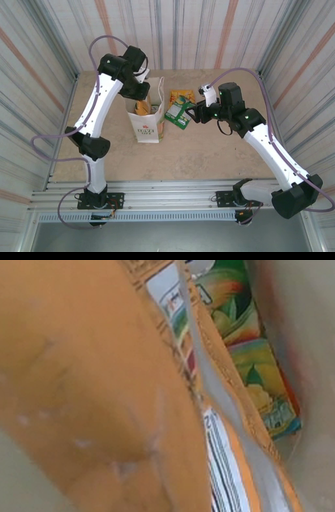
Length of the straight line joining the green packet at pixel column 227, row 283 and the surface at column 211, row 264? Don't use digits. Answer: Thirteen millimetres.
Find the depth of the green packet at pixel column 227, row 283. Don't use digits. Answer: Two hundred seventy-six millimetres.
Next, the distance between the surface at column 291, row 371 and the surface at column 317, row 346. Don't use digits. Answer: Fifty-three millimetres.
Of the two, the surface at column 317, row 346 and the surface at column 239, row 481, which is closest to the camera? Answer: The surface at column 239, row 481.
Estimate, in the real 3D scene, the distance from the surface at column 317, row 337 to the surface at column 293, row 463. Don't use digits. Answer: Ninety-two millimetres.
